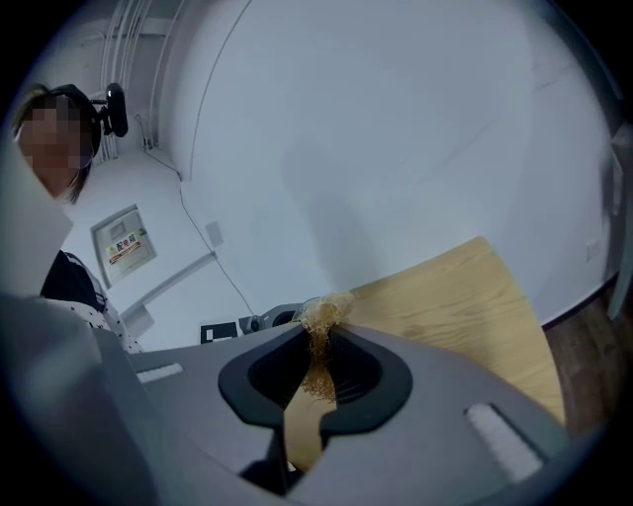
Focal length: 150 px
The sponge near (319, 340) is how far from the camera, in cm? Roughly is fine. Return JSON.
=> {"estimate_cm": 10}
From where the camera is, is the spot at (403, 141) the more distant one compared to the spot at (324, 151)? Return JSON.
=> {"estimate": false}
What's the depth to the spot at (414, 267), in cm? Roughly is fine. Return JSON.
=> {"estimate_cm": 47}
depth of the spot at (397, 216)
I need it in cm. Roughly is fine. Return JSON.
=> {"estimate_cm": 44}
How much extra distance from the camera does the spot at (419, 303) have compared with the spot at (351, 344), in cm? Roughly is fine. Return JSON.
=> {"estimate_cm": 25}
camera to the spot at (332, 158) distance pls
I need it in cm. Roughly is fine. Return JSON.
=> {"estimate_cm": 44}
